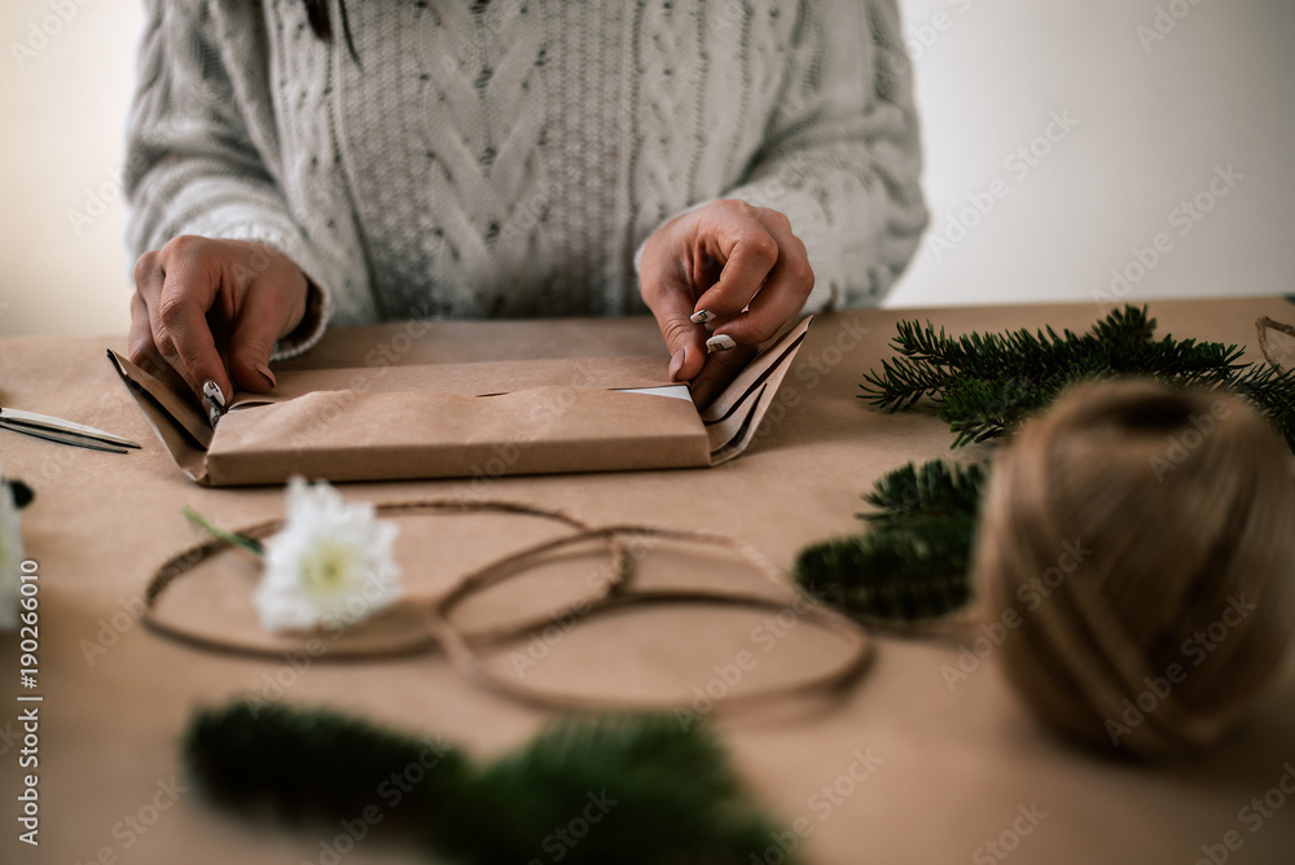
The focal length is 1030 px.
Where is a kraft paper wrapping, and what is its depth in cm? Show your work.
Position in the image: (461, 422)
Opposite edges: (156, 433), (767, 407)
Span in the image = sqrt((767 - 156)**2 + (433 - 407)**2) = 612 px
True span ~ 30.2 cm
Distance from the camera = focal length * true span / span in the image = 1030 * 30.2 / 612 = 50.8 cm
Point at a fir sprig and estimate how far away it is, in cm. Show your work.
Position in the image: (903, 547)
Opposite edges: (832, 605), (986, 478)
Span in the image = sqrt((986 - 832)**2 + (605 - 478)**2) = 200 px
True span ~ 7.5 cm
Distance from the camera = focal length * true span / span in the image = 1030 * 7.5 / 200 = 38.6 cm
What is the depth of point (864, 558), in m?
0.383
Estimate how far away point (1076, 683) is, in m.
0.307
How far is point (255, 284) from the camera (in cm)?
63.1
